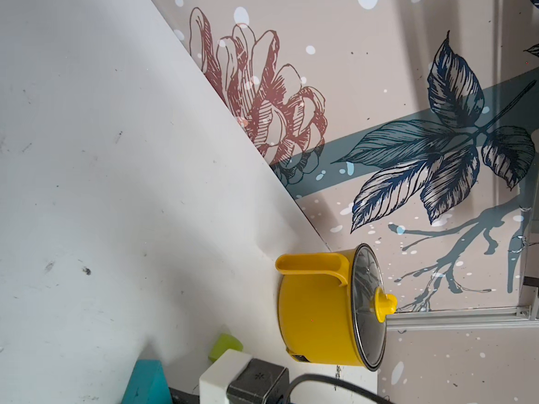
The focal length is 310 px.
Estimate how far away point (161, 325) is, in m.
0.28
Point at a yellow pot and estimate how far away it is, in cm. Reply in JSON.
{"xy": [333, 304], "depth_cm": 40.7}
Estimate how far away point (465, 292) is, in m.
0.82
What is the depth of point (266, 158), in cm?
51.9
